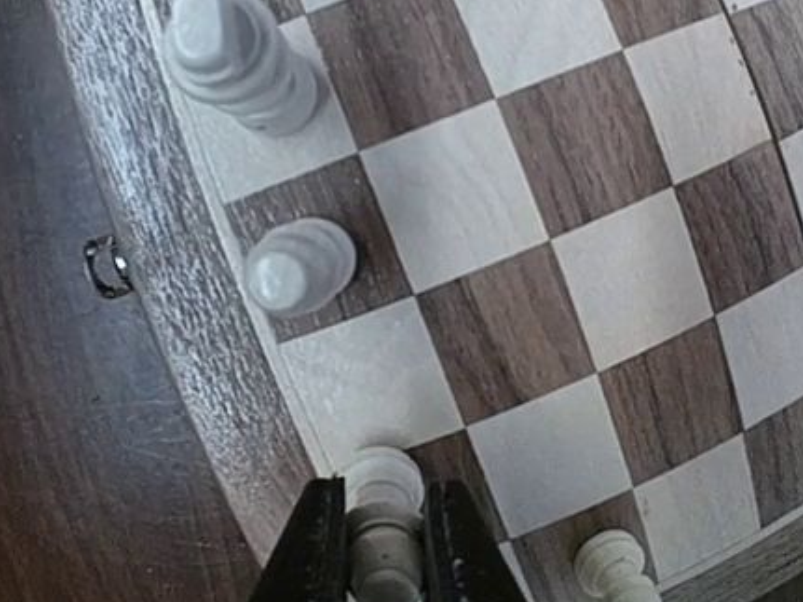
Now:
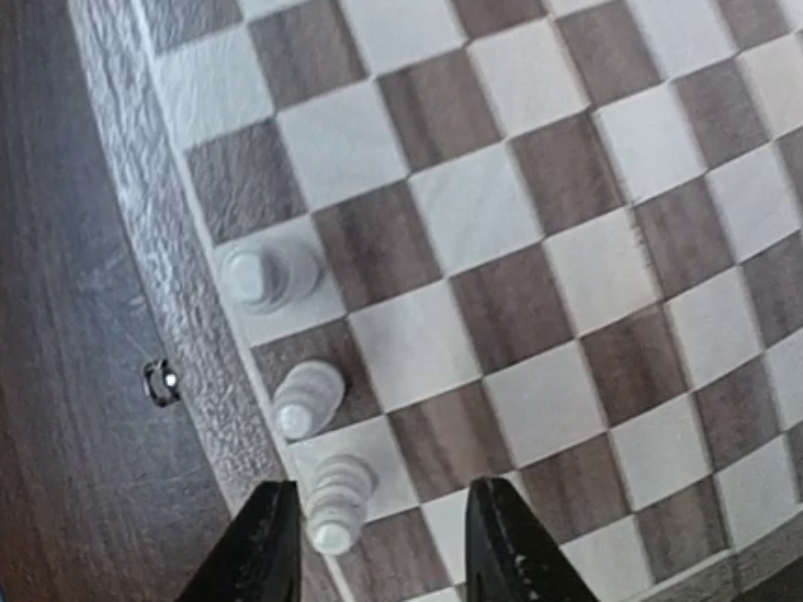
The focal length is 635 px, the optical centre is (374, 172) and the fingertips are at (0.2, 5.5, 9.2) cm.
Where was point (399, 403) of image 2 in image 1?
[435, 279]
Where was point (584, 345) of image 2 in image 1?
[681, 196]
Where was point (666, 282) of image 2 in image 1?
[775, 116]
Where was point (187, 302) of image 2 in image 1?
[140, 145]
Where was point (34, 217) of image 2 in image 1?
out of view
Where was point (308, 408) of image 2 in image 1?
[298, 260]
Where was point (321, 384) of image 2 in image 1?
[320, 239]
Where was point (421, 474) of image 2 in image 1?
[467, 382]
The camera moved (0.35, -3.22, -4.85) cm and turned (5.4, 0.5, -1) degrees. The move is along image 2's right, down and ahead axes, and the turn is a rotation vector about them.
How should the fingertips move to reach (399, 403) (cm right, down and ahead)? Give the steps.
Match in image 1: (435, 279)
Lens distortion: too large to triangulate
Estimated depth ≈ 17.1 cm
Right of the camera ≈ 0.7 cm
Down from the camera ≈ 6.5 cm
Offset = (right, down, depth) − fingertips = (0.7, 6.5, 17.1) − (0.2, 5.5, 9.2) = (0.5, 1.0, 7.9) cm
Would the fingertips close on that exact spot? no
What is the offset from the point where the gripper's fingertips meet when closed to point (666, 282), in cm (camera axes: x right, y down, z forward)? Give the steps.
Match in image 1: (775, 116)
Lens distortion: too large to triangulate
Estimated depth ≈ 17.3 cm
Right of the camera ≈ 8.7 cm
Down from the camera ≈ 3.3 cm
Offset = (right, down, depth) − fingertips = (8.7, 3.3, 17.3) − (0.2, 5.5, 9.2) = (8.5, -2.2, 8.1) cm
Would the fingertips close on that exact spot? no
